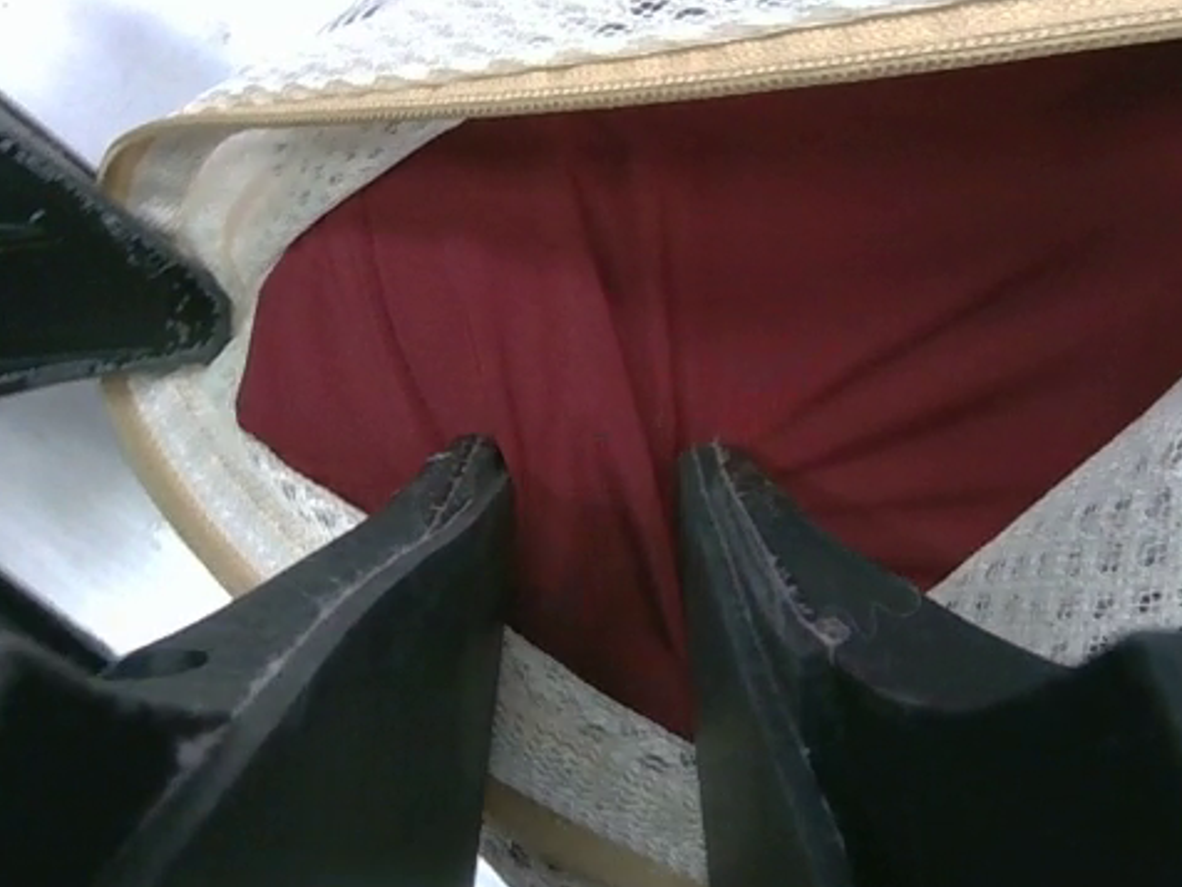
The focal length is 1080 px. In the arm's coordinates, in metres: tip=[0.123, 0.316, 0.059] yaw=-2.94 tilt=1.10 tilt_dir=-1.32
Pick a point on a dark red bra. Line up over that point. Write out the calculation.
Dark red bra: pixel (865, 286)
Where the gripper would land: (593, 463)
Error right in the image ≈ 0.036 m
Error up in the image ≈ 0.022 m
Image right, in the arm's axes = (cos(yaw), sin(yaw)) = (cos(-2.94), sin(-2.94)) = (-0.980, -0.200)
Image up, in the arm's axes = (-sin(yaw), cos(yaw)) = (0.200, -0.980)
Move = error right * image right + error up * image up = 0.036 * (-0.980, -0.200) + 0.022 * (0.200, -0.980) = (-0.031, -0.029) m
Target = tip + move = (0.123, 0.316) + (-0.031, -0.029) = (0.092, 0.287) m
Distance to move = sqrt((-0.031)^2 + (-0.029)^2) = 0.042 m
Lined up before the move (within 0.02 m)? 0.042 >= 0.02, so no
